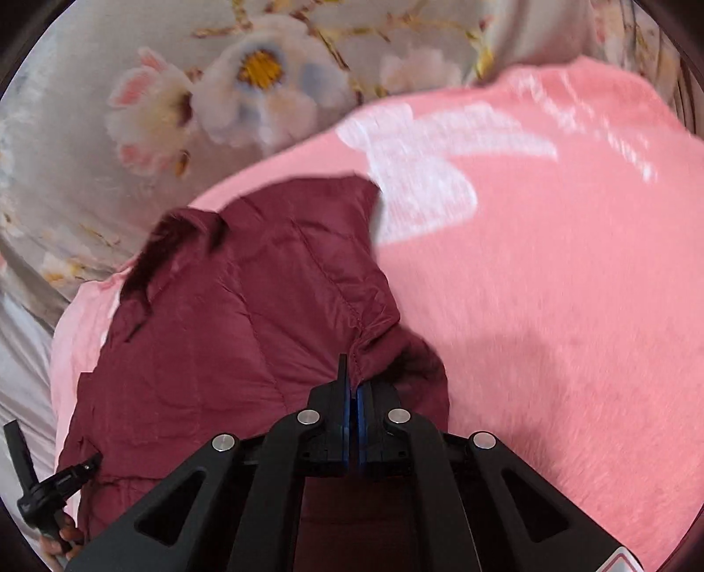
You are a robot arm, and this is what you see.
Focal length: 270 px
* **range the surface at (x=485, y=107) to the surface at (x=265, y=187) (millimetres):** 299
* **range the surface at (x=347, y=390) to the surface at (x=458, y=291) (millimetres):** 85
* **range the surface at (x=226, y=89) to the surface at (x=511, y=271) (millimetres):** 402
